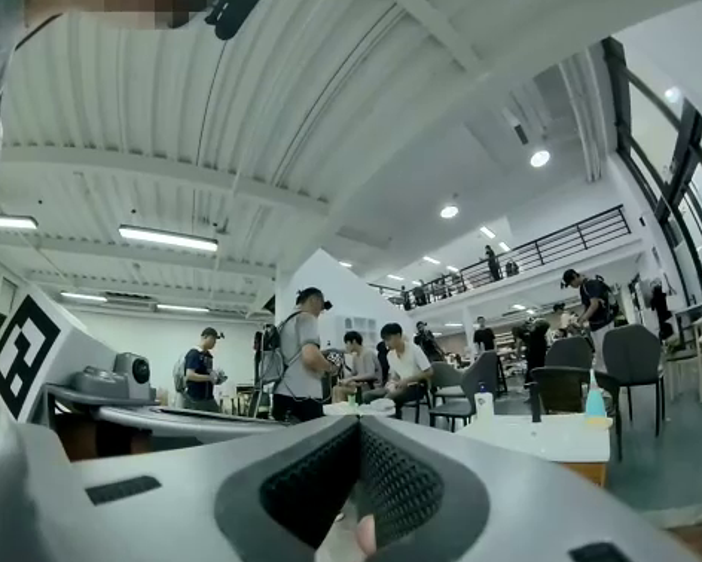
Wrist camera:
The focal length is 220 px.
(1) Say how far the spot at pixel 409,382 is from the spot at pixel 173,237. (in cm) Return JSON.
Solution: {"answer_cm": 288.6}
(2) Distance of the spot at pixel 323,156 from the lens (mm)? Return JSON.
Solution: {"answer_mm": 1957}
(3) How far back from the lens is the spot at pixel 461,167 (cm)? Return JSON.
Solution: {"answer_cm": 537.9}
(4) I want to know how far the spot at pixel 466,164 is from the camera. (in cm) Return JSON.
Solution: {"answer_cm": 526.2}
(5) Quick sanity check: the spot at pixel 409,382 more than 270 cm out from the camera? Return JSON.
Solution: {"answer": false}
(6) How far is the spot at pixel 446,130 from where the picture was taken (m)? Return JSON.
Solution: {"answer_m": 1.438}
